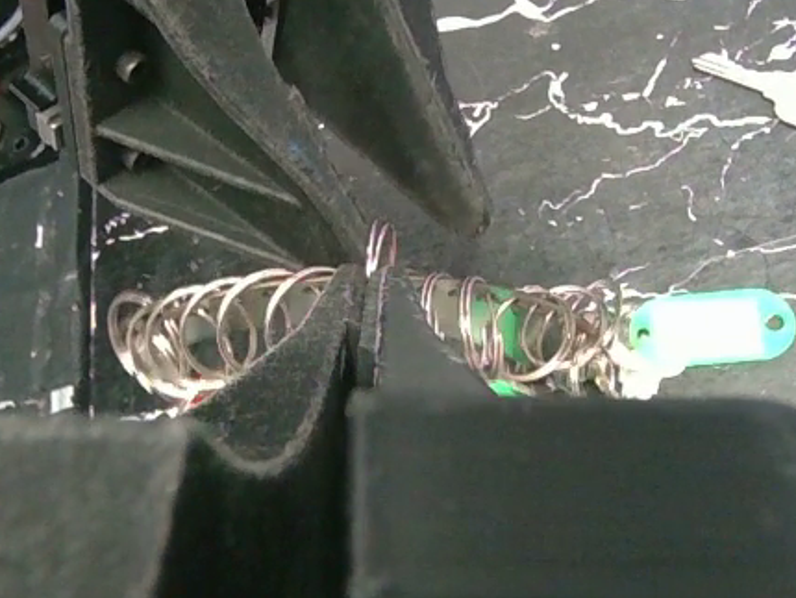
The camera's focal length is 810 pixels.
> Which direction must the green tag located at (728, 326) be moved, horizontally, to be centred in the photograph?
left
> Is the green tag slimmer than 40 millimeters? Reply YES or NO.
YES
